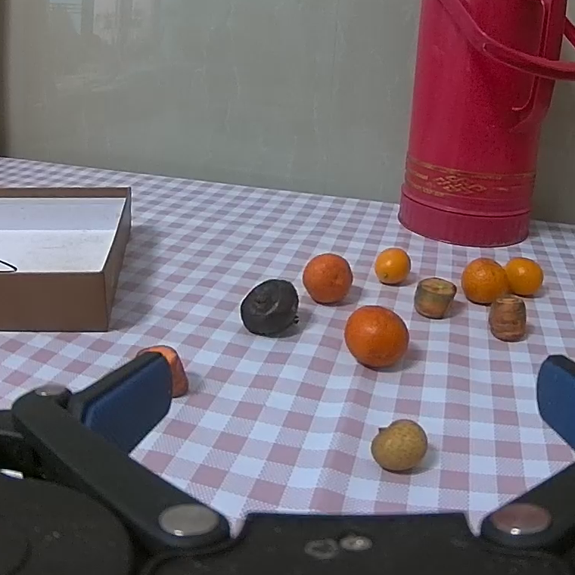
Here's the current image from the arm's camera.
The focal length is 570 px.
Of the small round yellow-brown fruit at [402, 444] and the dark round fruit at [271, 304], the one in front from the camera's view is the small round yellow-brown fruit.
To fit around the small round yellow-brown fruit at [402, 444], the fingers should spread 0.028 m.
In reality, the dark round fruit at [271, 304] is 0.040 m wide.
